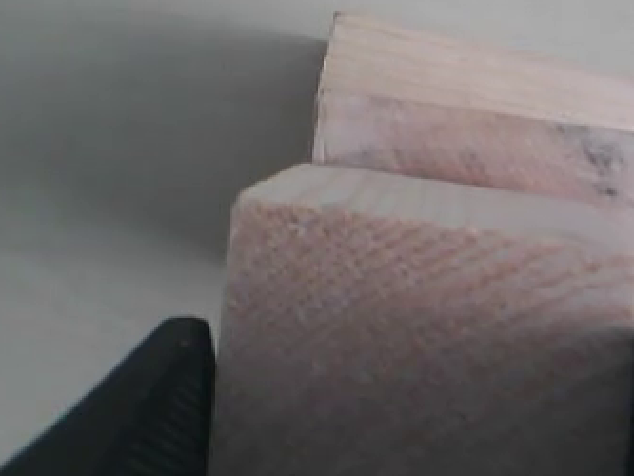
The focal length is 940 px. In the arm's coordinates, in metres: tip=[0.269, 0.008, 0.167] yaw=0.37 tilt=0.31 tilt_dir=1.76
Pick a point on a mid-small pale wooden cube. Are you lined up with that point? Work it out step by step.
Mid-small pale wooden cube: at (421, 433)
Spot straight below the gripper: (411, 382)
Gap right in the picture ~ 0.000 m
Gap up in the picture ~ -0.001 m
Picture right, in the arm's axes = (cos(yaw), sin(yaw)) = (cos(0.37), sin(0.37)) = (0.932, 0.362)
Picture up, in the arm's axes = (-sin(yaw), cos(yaw)) = (-0.362, 0.932)
Move = gap right * picture right + gap up * picture up = 0.000 * (0.932, 0.362) + (-0.001) * (-0.362, 0.932) = (0.000, -0.001) m
Goal = tip + move = (0.269, 0.008) + (0.000, -0.001) = (0.269, 0.007) m
Distance to move = sqrt(0.000**2 + (-0.001)**2) = 0.001 m
Lined up (within 0.02 m)? 0.001 < 0.02, so yes
